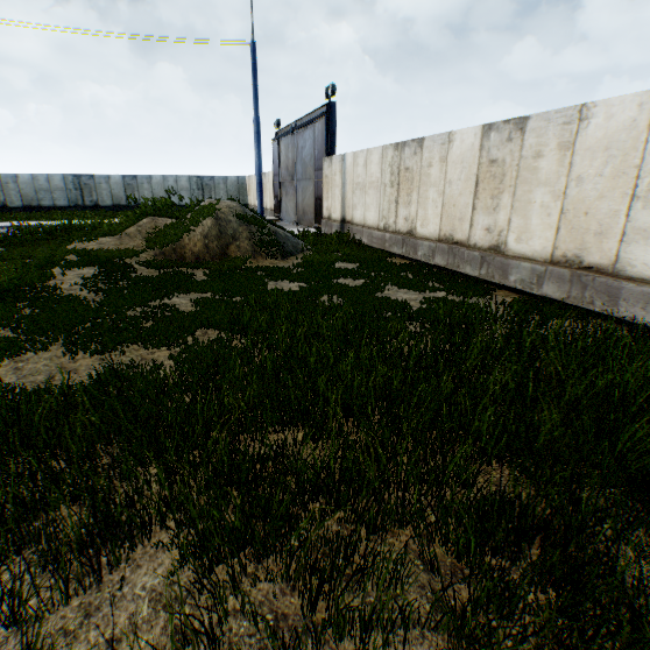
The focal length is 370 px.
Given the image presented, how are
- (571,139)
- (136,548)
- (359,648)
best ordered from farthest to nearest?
1. (571,139)
2. (136,548)
3. (359,648)

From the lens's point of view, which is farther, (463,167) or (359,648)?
(463,167)

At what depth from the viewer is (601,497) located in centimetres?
308

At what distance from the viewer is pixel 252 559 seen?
250cm

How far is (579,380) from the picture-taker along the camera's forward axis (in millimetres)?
4119

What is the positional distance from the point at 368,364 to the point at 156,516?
290 cm

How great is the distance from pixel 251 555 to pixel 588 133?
8.49m

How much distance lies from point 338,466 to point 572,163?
7.49 m

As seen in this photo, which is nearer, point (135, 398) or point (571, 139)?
point (135, 398)

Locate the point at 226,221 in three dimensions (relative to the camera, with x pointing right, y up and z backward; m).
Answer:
(-3.31, 3.47, -12.33)

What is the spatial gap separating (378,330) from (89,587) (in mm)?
4680

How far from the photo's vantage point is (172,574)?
2.36 metres

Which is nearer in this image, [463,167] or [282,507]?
[282,507]

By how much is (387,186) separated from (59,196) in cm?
3439

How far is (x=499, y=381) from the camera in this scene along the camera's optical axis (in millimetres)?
4266

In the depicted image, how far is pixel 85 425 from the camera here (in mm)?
3547

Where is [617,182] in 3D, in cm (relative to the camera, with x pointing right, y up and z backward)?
(503, 246, -653)

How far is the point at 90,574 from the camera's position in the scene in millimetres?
2259

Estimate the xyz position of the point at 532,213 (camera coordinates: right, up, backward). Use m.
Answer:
(4.46, 2.40, -8.12)

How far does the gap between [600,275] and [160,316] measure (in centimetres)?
804

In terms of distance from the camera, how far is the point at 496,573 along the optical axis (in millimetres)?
2460

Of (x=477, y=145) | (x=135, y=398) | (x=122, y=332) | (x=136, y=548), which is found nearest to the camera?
(x=136, y=548)

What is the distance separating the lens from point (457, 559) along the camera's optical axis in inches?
99.3
